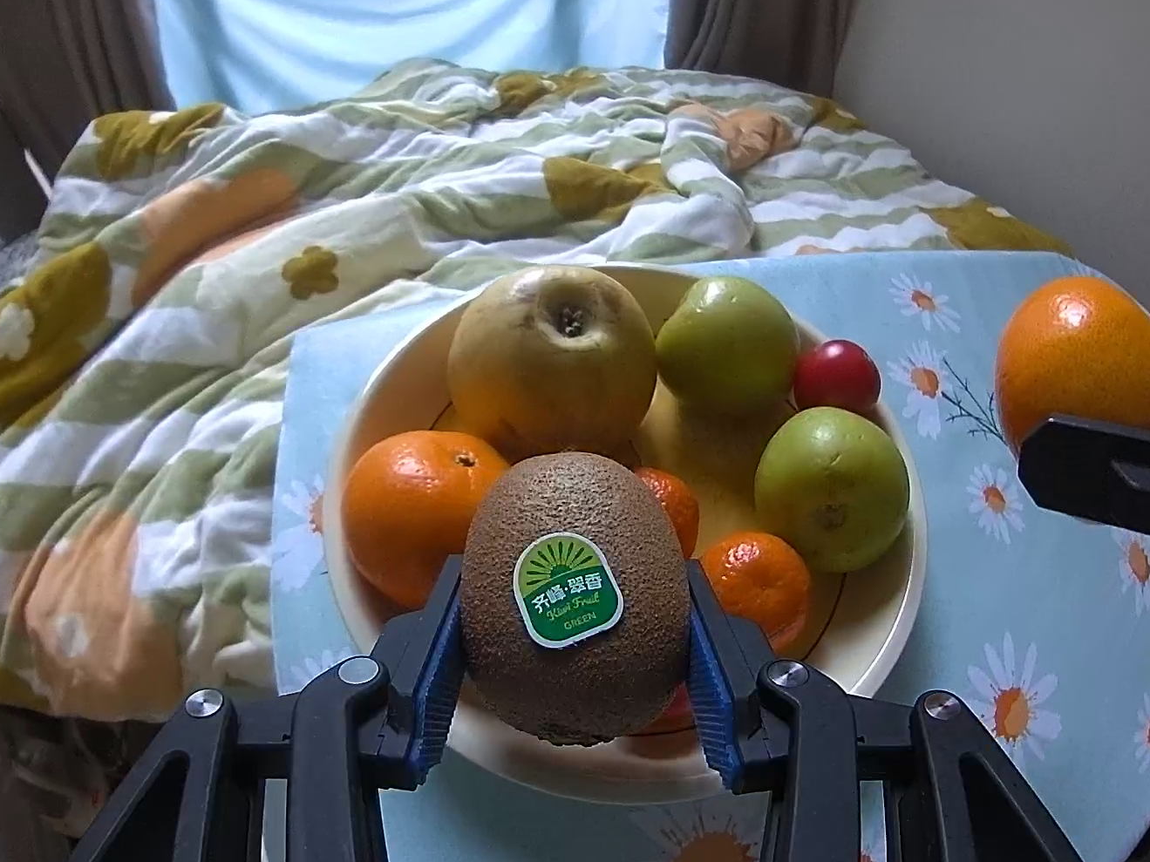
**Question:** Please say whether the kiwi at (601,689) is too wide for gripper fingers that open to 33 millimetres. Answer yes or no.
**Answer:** Yes

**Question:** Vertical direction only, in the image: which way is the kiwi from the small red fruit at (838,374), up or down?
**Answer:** Down

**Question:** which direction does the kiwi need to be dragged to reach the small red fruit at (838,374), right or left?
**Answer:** Right

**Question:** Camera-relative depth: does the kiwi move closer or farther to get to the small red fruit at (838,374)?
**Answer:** Farther

